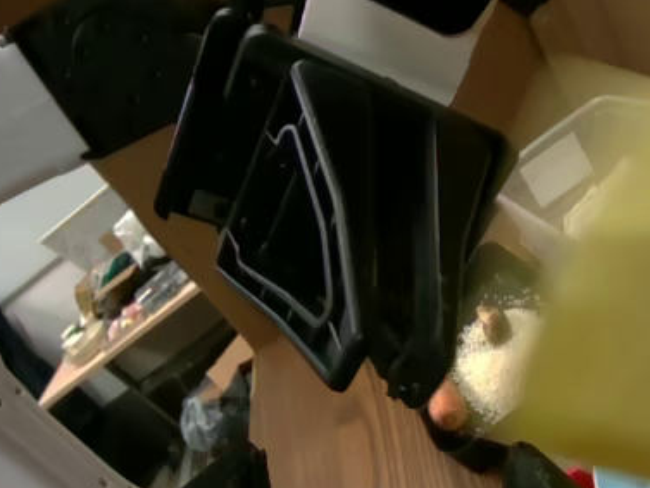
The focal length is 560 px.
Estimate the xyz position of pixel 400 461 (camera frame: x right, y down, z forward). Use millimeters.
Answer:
(77, 218, 549)

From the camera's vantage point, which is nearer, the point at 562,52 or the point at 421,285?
the point at 421,285

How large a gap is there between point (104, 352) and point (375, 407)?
162.5 centimetres

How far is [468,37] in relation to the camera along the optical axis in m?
0.150

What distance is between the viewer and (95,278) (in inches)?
93.84

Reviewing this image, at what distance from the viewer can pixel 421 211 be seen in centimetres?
13.4

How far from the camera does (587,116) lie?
651mm

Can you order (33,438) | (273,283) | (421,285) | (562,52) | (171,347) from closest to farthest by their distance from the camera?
(421,285), (273,283), (33,438), (562,52), (171,347)

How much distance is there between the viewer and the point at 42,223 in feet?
8.549

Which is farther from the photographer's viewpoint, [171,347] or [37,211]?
[37,211]

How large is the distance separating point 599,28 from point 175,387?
207.1cm

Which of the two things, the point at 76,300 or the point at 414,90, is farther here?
the point at 76,300

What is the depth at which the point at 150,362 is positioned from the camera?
2.332 metres

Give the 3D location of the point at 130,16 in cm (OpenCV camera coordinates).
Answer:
(-7.0, -8.3, 21.5)

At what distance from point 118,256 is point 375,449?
1985mm

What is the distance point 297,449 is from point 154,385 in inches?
71.99

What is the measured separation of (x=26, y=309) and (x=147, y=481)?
96.1 cm

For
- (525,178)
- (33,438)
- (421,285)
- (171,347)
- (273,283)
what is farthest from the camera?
(171,347)

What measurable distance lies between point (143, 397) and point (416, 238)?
2.442 m

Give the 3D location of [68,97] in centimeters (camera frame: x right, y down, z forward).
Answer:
(-10.0, -5.8, 23.3)

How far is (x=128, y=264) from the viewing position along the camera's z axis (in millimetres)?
2269

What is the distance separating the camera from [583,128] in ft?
2.148

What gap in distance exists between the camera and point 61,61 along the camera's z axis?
0.227 meters
